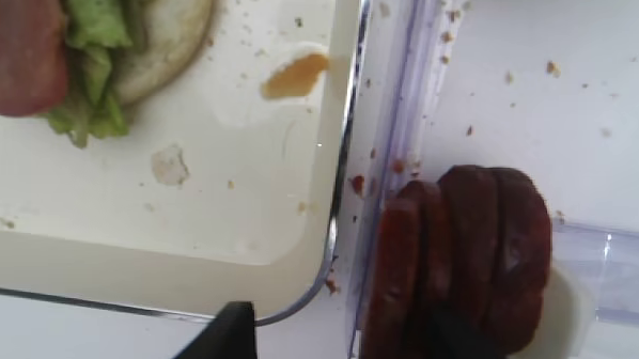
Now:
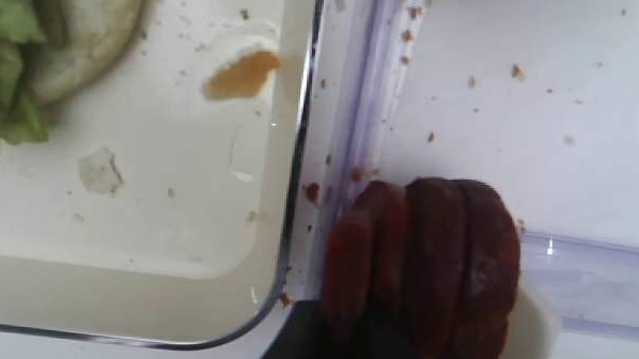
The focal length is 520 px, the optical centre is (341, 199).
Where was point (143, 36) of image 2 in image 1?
[210, 44]
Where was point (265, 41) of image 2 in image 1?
[316, 45]
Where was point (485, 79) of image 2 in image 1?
[521, 75]
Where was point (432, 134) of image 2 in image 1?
[470, 127]
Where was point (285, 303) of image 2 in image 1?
[332, 290]
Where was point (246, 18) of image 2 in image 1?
[300, 25]
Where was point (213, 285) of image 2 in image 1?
[267, 271]
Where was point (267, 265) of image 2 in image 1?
[316, 251]
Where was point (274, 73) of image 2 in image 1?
[324, 73]
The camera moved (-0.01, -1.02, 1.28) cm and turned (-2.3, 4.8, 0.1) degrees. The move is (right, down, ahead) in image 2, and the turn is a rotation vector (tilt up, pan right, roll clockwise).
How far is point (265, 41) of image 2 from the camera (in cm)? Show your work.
Same point in image 1: (316, 45)
Lens distortion: small
Without the rotation = (316, 45) rotated by (2.3, -4.8, -0.1) degrees = (271, 21)
Parallax in y = 21 - 41 = -20 px
Pixels from centre = 21 - 199 = -178 px
Depth = (focal length * move down - pixels from centre * move ahead) / parallax = (520 * (-1.02) - (-178) * 1.28) / (-20) = (-530.4 - (-227.84)) / (-20) = -302.56 / (-20) = 15.1 cm
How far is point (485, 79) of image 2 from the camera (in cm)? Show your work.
Same point in image 1: (521, 75)
Lens distortion: small
Without the rotation = (521, 75) rotated by (2.3, -4.8, -0.1) degrees = (475, 56)
Parallax in y = 56 - 79 = -23 px
Pixels from centre = 56 - 199 = -143 px
Depth = (focal length * move down - pixels from centre * move ahead) / parallax = (520 * (-1.02) - (-143) * 1.28) / (-23) = (-530.4 - (-183.04)) / (-23) = -347.36 / (-23) = 15.1 cm
